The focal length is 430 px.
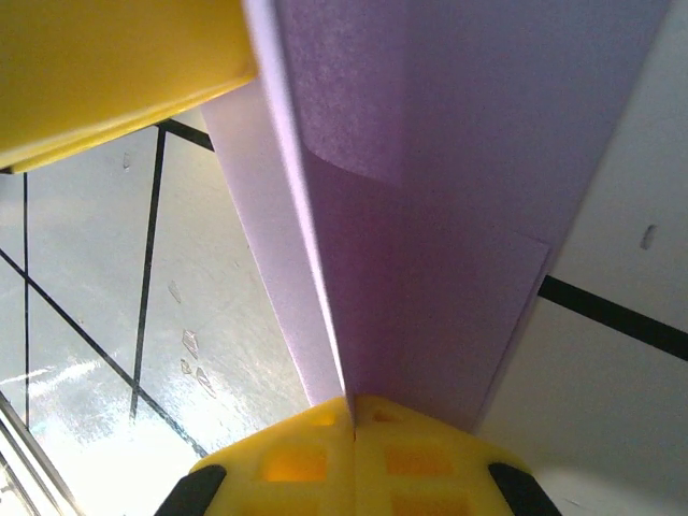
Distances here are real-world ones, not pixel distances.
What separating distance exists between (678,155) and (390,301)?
5.4 centimetres

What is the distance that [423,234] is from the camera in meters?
0.08

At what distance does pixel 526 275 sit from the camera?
75 millimetres

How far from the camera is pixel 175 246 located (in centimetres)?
13.4

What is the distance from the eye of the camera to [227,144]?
0.11 m

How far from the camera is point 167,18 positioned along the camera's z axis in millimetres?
49

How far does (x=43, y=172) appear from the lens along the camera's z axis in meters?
0.18

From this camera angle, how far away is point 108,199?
0.15m

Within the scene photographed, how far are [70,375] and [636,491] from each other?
22.0 centimetres

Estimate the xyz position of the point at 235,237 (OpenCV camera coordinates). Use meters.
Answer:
(-0.030, -0.007, 0.117)

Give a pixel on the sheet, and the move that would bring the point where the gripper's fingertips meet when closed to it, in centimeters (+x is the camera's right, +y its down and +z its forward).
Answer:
[430, 161], offset (1.4, -5.3, -1.4)

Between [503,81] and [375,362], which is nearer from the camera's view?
[503,81]

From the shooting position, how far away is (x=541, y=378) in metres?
0.08

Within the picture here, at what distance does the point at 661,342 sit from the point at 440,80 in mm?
56

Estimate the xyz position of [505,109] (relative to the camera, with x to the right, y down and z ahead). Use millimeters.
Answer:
(27, -26, 71)

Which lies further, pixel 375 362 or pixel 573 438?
pixel 375 362

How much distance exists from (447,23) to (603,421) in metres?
0.07

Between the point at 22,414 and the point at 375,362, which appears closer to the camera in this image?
the point at 375,362
